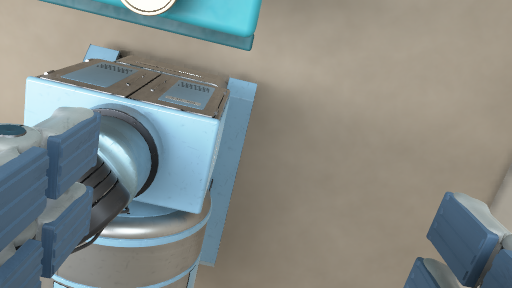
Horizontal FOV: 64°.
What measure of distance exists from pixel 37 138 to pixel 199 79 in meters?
1.117

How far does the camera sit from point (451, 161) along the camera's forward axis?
1.498 m

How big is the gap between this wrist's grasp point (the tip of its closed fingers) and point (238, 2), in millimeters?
521

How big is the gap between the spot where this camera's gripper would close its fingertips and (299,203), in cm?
144.6

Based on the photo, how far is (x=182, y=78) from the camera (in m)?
1.136

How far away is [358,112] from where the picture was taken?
1.443 meters

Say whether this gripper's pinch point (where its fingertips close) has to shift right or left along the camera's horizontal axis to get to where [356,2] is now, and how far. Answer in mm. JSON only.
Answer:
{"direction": "right", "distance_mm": 324}

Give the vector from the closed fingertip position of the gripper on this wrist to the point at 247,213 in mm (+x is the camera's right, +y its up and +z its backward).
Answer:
(-36, -247, -1441)

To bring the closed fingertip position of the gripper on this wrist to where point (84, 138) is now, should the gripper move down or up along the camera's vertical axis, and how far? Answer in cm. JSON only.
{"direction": "up", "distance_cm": 2.6}

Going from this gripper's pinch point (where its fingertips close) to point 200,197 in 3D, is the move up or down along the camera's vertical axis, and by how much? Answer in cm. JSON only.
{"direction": "down", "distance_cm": 9.3}

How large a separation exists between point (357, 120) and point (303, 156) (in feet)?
0.766

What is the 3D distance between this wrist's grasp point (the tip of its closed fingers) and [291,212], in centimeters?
146.2

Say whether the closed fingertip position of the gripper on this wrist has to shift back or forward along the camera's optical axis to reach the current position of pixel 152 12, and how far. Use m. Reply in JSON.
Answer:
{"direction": "forward", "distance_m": 0.422}

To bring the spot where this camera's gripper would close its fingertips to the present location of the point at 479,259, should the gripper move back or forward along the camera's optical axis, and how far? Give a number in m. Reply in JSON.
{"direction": "back", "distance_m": 0.027}

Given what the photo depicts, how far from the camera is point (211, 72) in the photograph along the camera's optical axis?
1.407m

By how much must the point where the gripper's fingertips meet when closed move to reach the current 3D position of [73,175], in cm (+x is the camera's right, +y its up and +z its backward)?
(-5.7, 1.5, 2.5)

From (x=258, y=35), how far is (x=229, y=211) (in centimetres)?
67.6

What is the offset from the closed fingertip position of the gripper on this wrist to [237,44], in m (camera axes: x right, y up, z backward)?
(-0.034, 0.193, -0.542)

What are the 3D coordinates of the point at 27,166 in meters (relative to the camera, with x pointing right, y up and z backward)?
(-0.053, -0.005, -0.095)

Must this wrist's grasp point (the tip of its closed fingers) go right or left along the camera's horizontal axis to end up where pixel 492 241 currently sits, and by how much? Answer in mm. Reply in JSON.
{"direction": "right", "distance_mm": 66}
